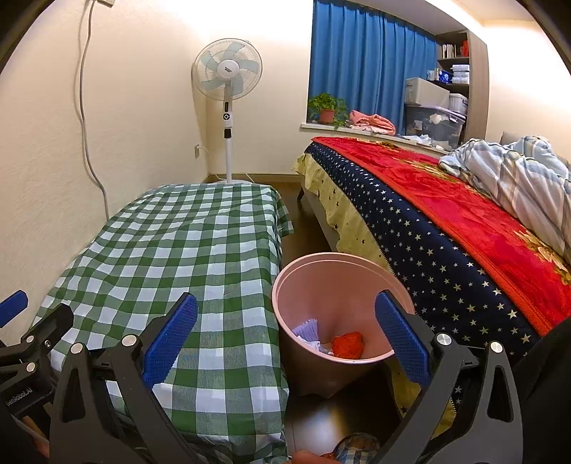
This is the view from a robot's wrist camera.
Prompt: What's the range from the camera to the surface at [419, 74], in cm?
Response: 177.6

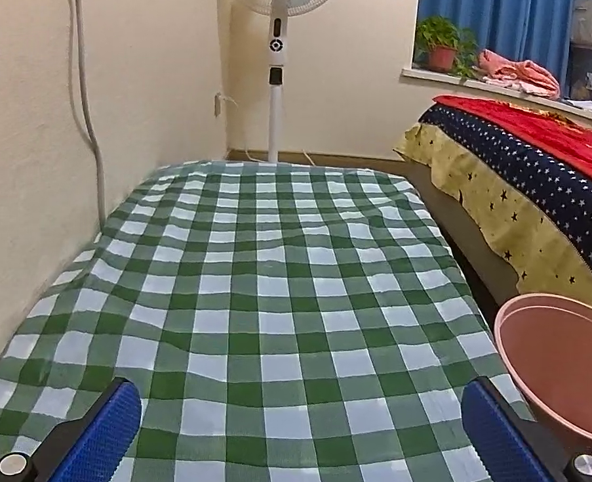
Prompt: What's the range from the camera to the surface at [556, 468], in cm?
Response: 6.1

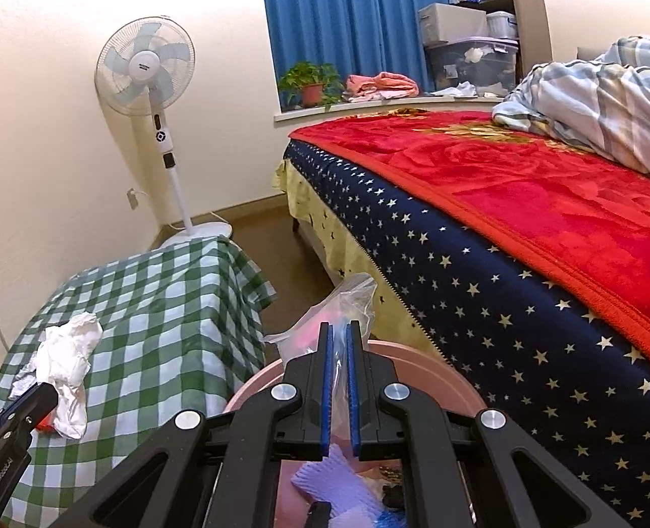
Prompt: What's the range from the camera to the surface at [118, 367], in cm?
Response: 31.7

